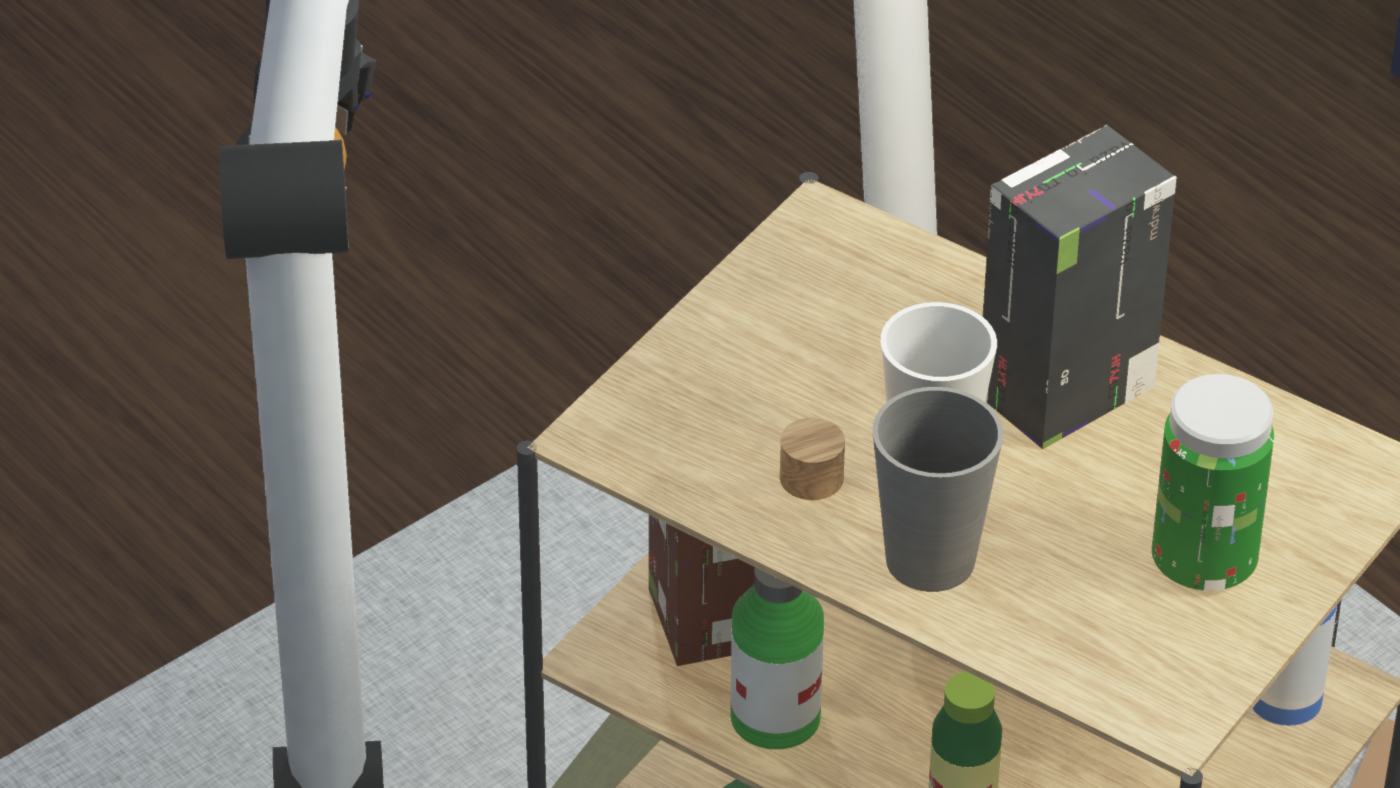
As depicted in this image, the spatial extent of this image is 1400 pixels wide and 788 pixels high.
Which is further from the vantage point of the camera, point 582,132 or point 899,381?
point 582,132

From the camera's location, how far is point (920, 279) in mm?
2773

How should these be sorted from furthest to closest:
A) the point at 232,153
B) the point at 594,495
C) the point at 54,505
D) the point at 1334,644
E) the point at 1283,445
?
the point at 54,505, the point at 594,495, the point at 1334,644, the point at 1283,445, the point at 232,153

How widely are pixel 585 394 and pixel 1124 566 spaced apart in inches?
13.77

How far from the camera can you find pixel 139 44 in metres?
4.576

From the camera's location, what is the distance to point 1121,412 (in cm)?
268.6

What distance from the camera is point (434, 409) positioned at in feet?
13.706

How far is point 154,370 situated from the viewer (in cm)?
421.5

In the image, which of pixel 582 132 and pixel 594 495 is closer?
pixel 594 495

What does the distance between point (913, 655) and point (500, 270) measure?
158.2 cm

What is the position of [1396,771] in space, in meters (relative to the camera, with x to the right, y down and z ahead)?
(0.446, 0.242, 2.833)

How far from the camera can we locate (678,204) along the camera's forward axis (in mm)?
4396

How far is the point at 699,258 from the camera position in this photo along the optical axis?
4337 millimetres

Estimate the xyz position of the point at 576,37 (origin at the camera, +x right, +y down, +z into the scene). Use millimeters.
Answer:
(-128, -370, 4589)

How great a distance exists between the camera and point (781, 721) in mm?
2725

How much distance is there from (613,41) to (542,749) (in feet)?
6.050

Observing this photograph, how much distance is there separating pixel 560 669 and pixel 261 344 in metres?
0.365

